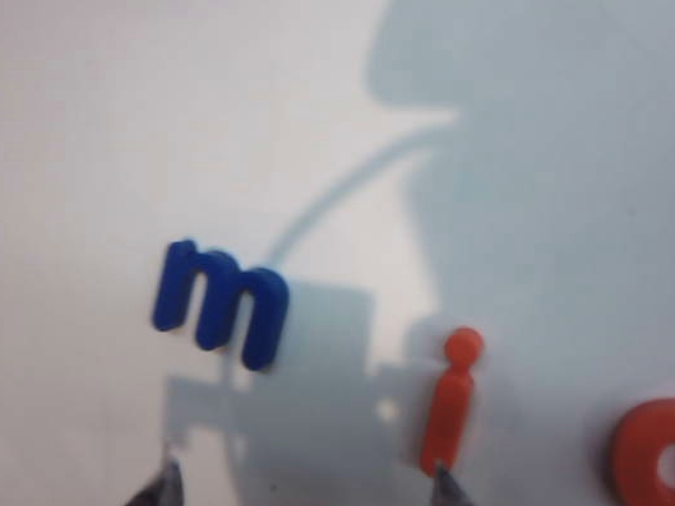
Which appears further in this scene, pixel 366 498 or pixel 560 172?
pixel 366 498

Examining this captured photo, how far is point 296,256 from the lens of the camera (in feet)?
0.446

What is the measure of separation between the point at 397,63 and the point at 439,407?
0.074 meters

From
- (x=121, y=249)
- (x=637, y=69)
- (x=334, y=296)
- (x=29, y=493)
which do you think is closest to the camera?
(x=637, y=69)

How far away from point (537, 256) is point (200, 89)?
88 mm

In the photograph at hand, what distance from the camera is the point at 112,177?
15.4 centimetres

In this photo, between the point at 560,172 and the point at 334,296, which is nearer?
the point at 560,172

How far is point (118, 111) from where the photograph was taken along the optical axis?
15.2 cm

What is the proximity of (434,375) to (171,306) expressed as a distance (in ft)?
0.218

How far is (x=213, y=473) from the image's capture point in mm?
150

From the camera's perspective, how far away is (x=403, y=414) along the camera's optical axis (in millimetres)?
130

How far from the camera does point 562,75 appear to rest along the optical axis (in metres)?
0.112

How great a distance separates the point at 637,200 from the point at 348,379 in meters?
0.071

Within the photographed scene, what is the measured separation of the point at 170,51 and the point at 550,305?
107 millimetres

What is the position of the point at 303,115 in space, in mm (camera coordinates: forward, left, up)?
(133, 8, 31)

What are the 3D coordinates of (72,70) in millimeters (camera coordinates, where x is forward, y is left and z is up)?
(156, 70, 48)

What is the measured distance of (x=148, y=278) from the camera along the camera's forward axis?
152 mm

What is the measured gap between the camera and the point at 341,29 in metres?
0.128

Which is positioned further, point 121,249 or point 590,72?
point 121,249

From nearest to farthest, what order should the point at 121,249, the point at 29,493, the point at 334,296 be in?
1. the point at 334,296
2. the point at 121,249
3. the point at 29,493

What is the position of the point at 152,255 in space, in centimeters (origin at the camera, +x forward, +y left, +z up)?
(15.1, 4.7, -0.1)

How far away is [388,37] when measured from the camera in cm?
12.4

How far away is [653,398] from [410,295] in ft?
0.168
